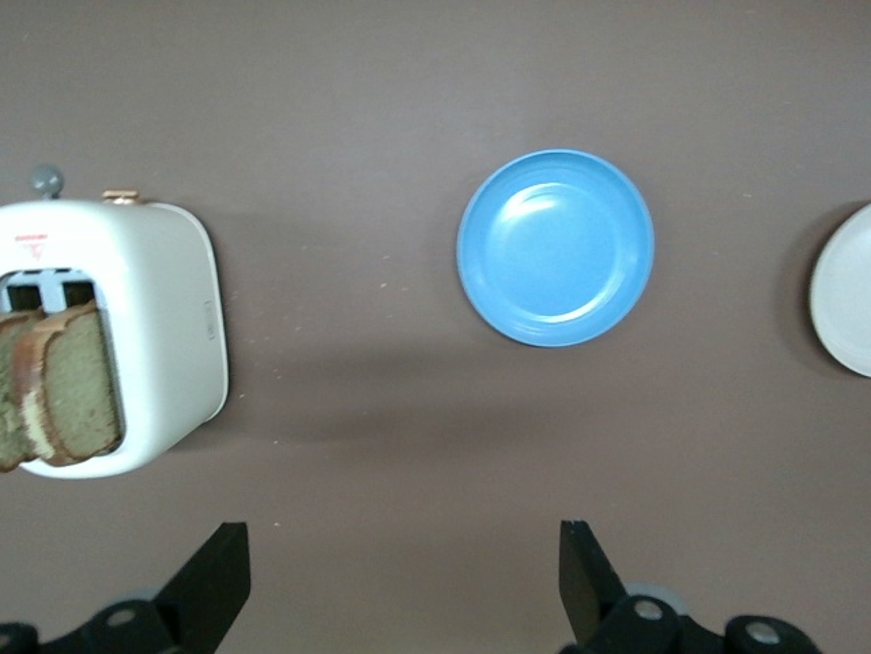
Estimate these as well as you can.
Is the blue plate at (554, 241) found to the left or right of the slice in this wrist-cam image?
right
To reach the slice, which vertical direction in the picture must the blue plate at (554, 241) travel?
down
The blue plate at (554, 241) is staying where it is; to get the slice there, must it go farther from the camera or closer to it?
farther
